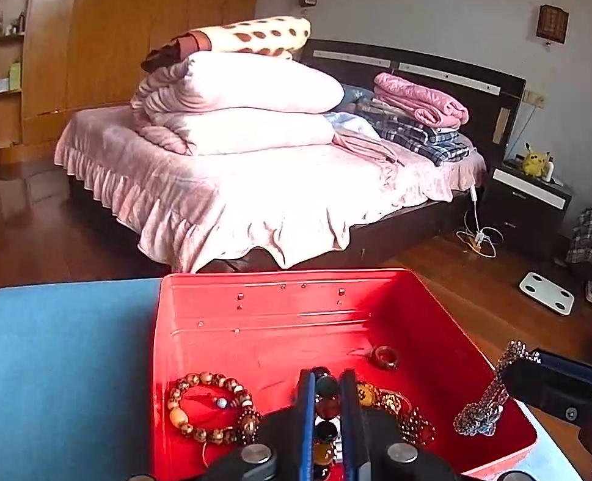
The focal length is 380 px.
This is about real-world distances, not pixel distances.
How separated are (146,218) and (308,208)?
0.51m

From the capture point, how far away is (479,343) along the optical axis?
119.9cm

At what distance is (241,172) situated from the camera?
1.02 m

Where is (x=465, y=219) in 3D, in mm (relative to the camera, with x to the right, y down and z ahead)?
(1015, -148, 2109)

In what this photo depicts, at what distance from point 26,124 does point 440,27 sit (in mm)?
3290

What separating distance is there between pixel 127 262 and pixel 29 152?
2.07 metres

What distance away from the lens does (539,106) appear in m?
1.93

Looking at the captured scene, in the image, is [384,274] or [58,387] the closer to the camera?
[58,387]

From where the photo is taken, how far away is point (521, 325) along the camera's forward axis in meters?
1.31

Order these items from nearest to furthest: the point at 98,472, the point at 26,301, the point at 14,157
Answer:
the point at 98,472, the point at 26,301, the point at 14,157

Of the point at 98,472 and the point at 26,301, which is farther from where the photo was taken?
the point at 26,301

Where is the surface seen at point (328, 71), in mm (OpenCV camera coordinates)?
(253, -1438, 2958)

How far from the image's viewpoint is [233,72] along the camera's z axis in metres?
1.03

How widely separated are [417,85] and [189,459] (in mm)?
1854

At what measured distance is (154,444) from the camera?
172 millimetres

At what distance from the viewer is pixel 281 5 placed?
3.21m

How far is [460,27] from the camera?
2.16 metres
